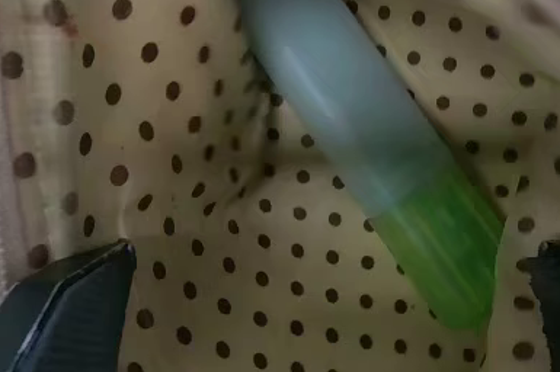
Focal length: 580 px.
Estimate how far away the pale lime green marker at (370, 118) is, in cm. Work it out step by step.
Actual span ≈ 2.3 cm
Endpoints: (324, 151), (406, 93)
Span in pixels = √((406 − 324)² + (151 − 93)²) = 100 px
Distance from the camera = focal length × actual span ÷ span in pixels = 580 × 2.3 ÷ 100 = 13.3 cm
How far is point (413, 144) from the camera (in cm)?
12.9
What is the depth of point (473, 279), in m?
0.13
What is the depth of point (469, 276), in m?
0.13
